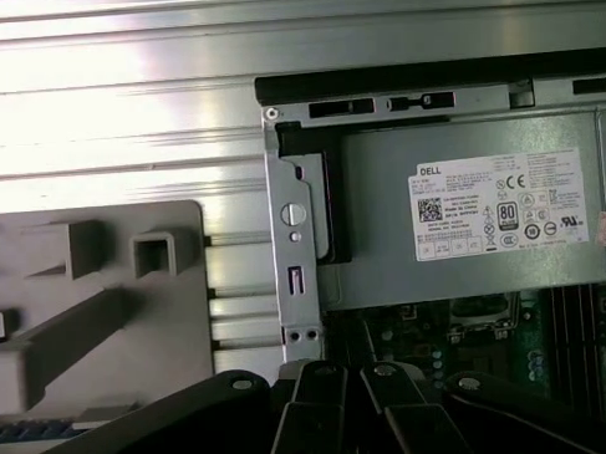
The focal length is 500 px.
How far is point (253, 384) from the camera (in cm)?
10.5
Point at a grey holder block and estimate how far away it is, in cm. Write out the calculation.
Pixel: (159, 249)
Opposite edges: (132, 255), (194, 250)
Size in pixels = √((194 - 132)² + (255 - 250)²) = 62 px
Real size ≈ 4.5 cm
Distance from the camera = focal length · real size / size in pixels = 500 · 4.5 / 62 = 36.3 cm
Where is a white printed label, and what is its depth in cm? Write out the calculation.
Pixel: (500, 203)
Opposite edges: (412, 213), (583, 194)
Size in pixels = √((583 - 412)² + (213 - 194)²) = 172 px
Real size ≈ 7.7 cm
Distance from the camera = focal length · real size / size in pixels = 500 · 7.7 / 172 = 22.4 cm
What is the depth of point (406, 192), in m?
0.215
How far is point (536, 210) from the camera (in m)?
0.217
